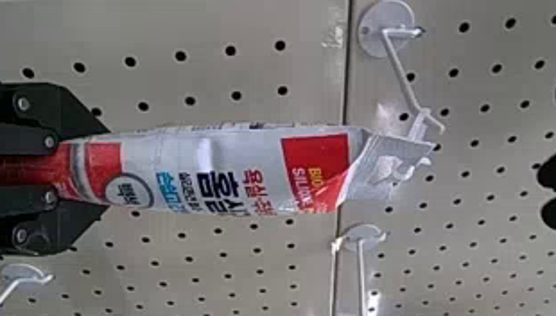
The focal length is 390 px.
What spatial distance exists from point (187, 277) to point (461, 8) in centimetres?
29.1

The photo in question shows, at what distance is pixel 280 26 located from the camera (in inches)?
8.80

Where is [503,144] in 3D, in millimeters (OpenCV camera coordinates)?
(170, -10, 295)

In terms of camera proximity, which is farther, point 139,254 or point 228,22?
point 139,254

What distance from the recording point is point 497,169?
0.309m

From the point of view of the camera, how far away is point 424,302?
0.411 m

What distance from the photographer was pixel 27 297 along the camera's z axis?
330 mm

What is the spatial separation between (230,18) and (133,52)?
0.059 meters

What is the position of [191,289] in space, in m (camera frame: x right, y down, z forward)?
(-0.080, 0.121, 0.350)

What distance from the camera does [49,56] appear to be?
8.56 inches

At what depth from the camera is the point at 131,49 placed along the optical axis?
22.1 cm

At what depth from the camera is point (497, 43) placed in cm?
24.7

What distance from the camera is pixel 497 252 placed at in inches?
14.67

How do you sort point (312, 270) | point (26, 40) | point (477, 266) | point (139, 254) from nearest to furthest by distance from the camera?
point (26, 40), point (139, 254), point (312, 270), point (477, 266)

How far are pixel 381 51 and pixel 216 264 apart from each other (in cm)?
21.8

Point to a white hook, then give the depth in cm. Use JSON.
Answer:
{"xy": [399, 69], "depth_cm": 19.6}

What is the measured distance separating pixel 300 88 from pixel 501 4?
0.420ft
